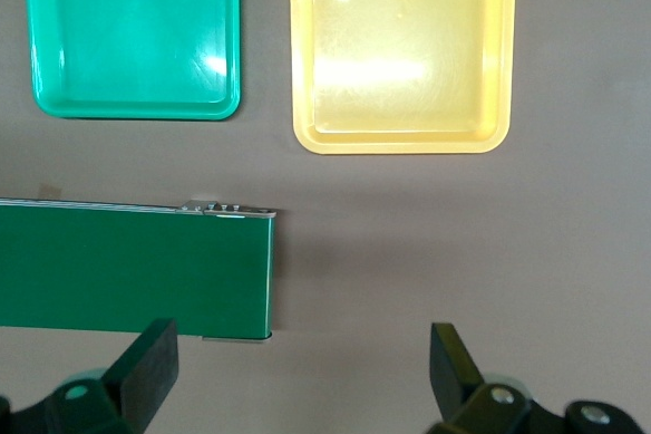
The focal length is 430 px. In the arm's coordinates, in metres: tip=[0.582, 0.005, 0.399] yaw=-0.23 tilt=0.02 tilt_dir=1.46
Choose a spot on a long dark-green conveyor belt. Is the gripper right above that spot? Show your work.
Long dark-green conveyor belt: pixel (110, 263)
Spot straight below the gripper: (325, 191)
Error right in the picture: about -0.252 m
Error up in the picture: about -0.074 m
Picture right, in the arm's axes = (cos(yaw), sin(yaw)) = (cos(-0.23), sin(-0.23)) = (0.974, -0.228)
Picture up, in the arm's axes = (-sin(yaw), cos(yaw)) = (0.228, 0.974)
Move = error right * picture right + error up * picture up = -0.252 * (0.974, -0.228) + (-0.074) * (0.228, 0.974) = (-0.262, -0.015) m
Goal = tip + move = (0.582, 0.005) + (-0.262, -0.015) = (0.320, -0.010) m
Length of the move = sqrt((-0.262)^2 + (-0.015)^2) = 0.262 m
Lined up (within 0.02 m)? 0.262 >= 0.02, so no
